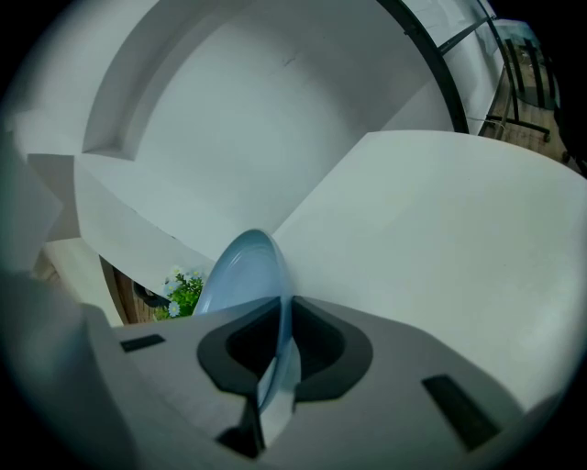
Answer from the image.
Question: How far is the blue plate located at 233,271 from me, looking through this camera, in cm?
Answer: The blue plate located at 233,271 sits about 22.6 centimeters away.

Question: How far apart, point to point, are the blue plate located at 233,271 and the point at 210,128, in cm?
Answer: Approximately 43.1 centimeters.

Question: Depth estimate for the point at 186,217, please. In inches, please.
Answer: Roughly 16.9 inches.

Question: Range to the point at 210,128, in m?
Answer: Roughly 0.334 meters from the viewpoint.

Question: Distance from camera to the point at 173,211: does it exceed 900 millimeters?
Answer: No.

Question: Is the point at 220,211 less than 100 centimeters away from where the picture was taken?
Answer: Yes.

